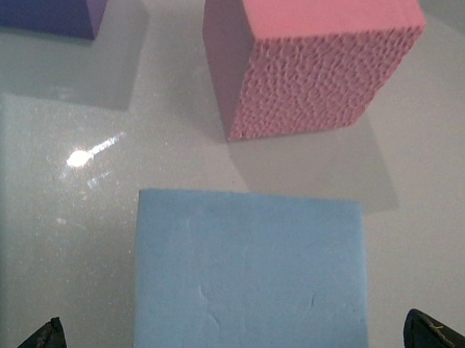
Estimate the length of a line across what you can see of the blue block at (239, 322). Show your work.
Actual span ≈ 5.3 cm
Opposite edges: (136, 318), (367, 328)
Span in pixels = √((367 - 136)² + (328 - 318)²) = 231 px
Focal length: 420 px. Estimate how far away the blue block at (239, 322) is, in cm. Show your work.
Depth = focal length × actual span / span in pixels = 420 × 5.3 / 231 = 9.6 cm
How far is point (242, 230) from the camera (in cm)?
10.2
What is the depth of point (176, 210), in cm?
10.3
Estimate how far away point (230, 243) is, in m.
0.100
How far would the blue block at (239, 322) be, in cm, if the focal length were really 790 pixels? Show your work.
Depth = focal length × actual span / span in pixels = 790 × 5.3 / 231 = 18.1 cm
